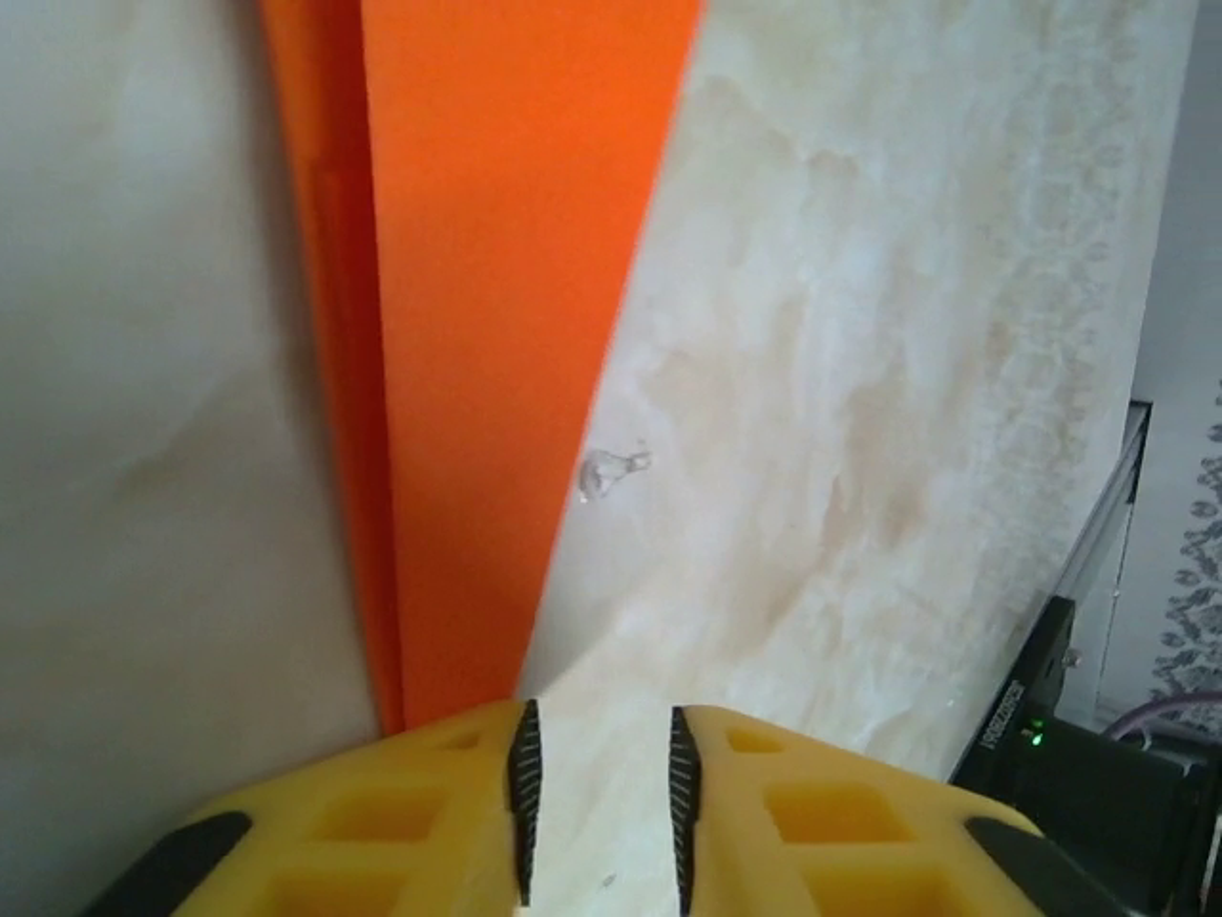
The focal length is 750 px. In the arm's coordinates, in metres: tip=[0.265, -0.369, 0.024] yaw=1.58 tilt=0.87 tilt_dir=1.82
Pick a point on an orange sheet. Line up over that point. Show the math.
Orange sheet: at (520, 115)
Where the gripper would land: (541, 704)
Error right in the picture ≈ -0.014 m
Error up in the picture ≈ 0.070 m
Picture right, in the arm's axes = (cos(yaw), sin(yaw)) = (cos(1.58), sin(1.58)) = (-0.009, 1.000)
Picture up, in the arm's axes = (-sin(yaw), cos(yaw)) = (-1.000, -0.009)
Move = error right · picture right + error up · picture up = -0.014 · (-0.009, 1.000) + 0.070 · (-1.000, -0.009) = (-0.070, -0.015) m
Goal = tip + move = (0.265, -0.369) + (-0.070, -0.015) = (0.195, -0.384) m
Distance to move = √((-0.070)² + (-0.015)²) = 0.072 m
Lined up to begin with (within 0.02 m)? 0.072 ≥ 0.02, so no
